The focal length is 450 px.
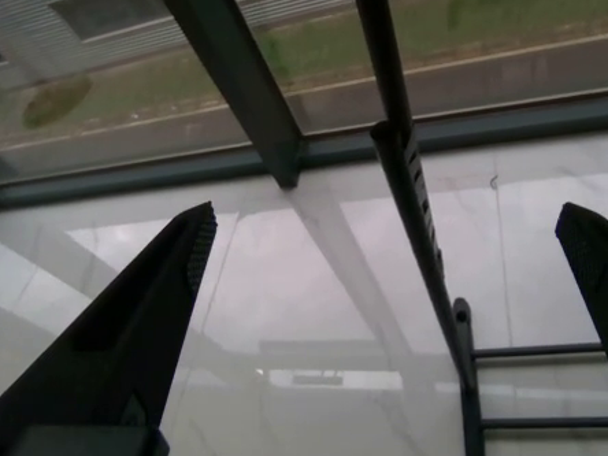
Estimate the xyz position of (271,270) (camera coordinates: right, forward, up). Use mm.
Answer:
(-85, 1238, -118)

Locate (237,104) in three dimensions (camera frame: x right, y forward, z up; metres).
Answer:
(-0.169, 1.166, 0.318)

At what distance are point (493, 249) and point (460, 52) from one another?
50.8 centimetres

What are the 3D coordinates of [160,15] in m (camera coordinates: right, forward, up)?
(-0.364, 1.169, 0.544)

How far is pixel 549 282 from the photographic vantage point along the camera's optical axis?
0.94m

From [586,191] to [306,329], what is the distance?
0.77 m

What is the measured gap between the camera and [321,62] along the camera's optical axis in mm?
1196

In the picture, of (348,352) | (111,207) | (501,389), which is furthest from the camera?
(111,207)

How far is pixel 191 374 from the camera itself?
1.14 meters

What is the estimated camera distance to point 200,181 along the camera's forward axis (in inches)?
61.04

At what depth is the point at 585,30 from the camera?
3.230 feet

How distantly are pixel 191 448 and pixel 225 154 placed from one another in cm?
88.7

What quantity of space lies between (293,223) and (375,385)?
0.53 metres

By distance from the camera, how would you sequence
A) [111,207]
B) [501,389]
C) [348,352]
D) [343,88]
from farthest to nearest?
[111,207] > [343,88] > [348,352] > [501,389]

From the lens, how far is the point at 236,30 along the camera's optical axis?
3.634 ft

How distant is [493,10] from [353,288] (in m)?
0.74

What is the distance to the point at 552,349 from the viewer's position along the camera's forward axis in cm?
84.7

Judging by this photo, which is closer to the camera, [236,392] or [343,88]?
[236,392]

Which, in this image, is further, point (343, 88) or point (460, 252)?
point (343, 88)

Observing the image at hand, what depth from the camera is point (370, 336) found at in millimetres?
1025

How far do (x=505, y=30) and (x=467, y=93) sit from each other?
0.640ft

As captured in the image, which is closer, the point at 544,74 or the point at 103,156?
the point at 544,74

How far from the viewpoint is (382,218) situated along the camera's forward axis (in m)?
1.20
